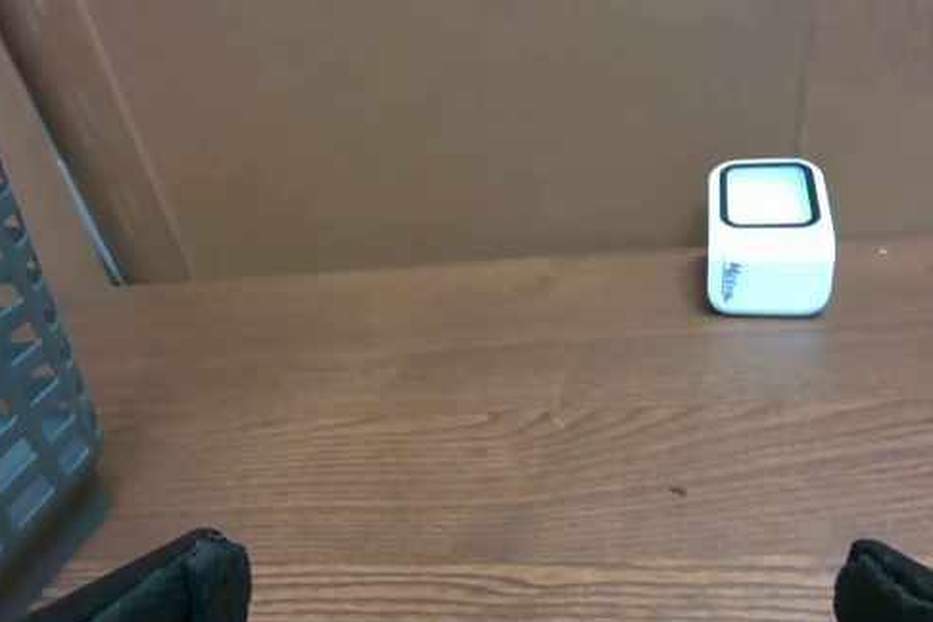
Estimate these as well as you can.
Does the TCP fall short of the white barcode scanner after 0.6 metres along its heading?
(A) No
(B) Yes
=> A
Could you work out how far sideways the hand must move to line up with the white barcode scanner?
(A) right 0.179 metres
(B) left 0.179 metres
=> A
